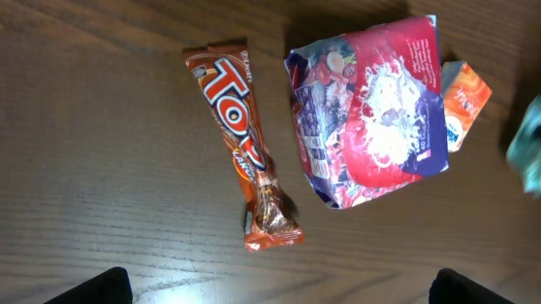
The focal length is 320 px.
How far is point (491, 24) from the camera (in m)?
0.331
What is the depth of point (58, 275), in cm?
24.8
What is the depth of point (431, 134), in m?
0.262
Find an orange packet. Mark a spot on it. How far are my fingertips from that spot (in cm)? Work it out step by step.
Where the fingertips would meet: pixel (277, 286), depth ≈ 9.5 cm
Orange packet: pixel (217, 64), depth ≈ 23.4 cm
Forward = object depth - fingertip depth = 23.4 - 9.5 = 13.9 cm
Right of the fingertips ≈ -4.6 cm
Down from the fingertips ≈ -11.6 cm
Distance = √(forward² + right² + down²) = √(13.9² + (-4.6)² + (-11.6)²) = 18.7 cm
